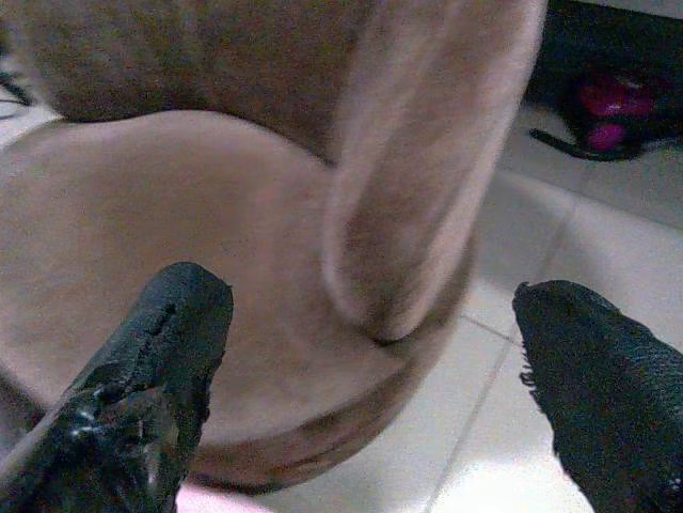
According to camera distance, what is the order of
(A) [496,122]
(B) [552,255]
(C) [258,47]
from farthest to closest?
(B) [552,255]
(C) [258,47]
(A) [496,122]

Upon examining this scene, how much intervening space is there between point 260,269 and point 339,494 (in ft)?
1.437

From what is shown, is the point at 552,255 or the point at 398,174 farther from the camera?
the point at 552,255

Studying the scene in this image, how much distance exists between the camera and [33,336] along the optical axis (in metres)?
0.472

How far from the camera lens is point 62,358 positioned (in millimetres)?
456

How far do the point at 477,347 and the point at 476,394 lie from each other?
0.335 feet

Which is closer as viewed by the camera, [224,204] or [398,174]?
[398,174]

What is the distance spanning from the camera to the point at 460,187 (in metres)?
0.352

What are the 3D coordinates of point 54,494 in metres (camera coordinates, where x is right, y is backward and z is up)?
(-0.078, -0.118, -0.065)

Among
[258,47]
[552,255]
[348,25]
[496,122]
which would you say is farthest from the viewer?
[552,255]

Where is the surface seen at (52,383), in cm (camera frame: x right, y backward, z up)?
(-30.0, -44.7, -13.5)

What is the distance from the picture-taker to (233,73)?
2.414 feet

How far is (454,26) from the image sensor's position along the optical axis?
39.0 cm

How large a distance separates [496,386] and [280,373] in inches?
21.60

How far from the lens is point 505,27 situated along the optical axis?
382 millimetres

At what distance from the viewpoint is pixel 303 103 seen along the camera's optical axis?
67.4cm

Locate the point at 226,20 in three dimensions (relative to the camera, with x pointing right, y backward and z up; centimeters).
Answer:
(-18.6, -69.1, 36.9)

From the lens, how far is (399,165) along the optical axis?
0.366 meters

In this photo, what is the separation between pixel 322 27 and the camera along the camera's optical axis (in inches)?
23.54

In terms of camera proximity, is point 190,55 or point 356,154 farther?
point 190,55

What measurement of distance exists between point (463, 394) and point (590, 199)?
0.715 metres

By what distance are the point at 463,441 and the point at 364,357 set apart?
16.40 inches

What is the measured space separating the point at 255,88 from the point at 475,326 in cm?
64.6
